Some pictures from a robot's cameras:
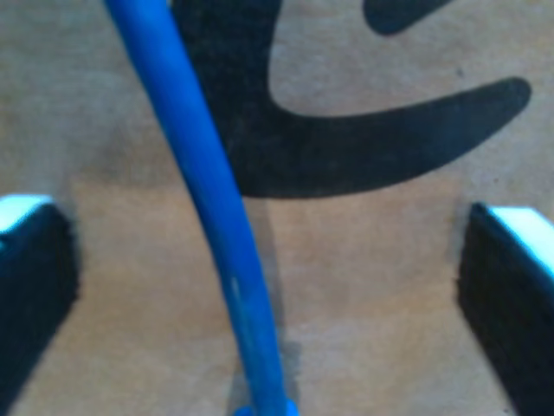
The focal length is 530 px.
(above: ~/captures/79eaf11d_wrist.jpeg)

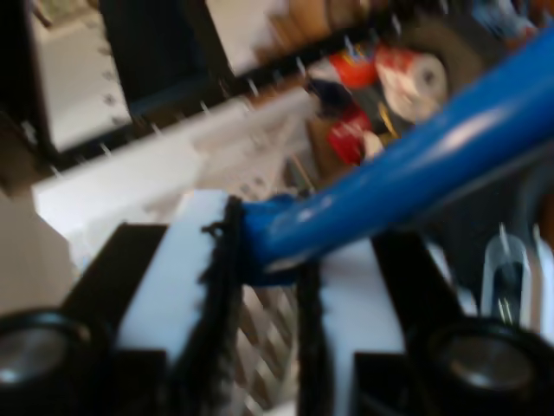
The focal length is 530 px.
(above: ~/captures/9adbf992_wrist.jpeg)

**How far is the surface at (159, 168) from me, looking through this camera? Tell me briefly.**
140.8 inches, roughly.

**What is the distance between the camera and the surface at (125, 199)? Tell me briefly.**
Depth: 143.3 inches.

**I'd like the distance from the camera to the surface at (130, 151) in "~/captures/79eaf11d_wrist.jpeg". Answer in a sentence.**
The depth is 3.3 inches.

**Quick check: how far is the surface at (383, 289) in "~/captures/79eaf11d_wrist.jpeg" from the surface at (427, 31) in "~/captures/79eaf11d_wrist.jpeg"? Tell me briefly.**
Straight line: 1.9 inches.

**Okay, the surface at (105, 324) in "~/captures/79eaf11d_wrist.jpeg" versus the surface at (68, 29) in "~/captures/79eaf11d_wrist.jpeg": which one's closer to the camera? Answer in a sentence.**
The surface at (68, 29) in "~/captures/79eaf11d_wrist.jpeg" is closer to the camera.

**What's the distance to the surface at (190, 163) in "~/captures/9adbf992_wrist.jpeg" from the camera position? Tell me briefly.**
Around 142.8 inches.

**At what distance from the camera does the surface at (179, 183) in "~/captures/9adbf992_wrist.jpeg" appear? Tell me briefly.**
Roughly 144.5 inches.

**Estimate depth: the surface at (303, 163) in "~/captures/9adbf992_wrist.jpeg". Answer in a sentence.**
It's about 150.2 inches away.

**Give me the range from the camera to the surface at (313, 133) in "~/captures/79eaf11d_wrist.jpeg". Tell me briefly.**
Roughly 3.2 inches.

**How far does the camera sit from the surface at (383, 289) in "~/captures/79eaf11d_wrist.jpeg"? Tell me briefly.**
Roughly 4.0 inches.

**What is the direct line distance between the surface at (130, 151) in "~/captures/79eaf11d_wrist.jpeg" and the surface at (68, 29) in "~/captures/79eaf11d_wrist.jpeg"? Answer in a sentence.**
The distance is about 0.8 inches.

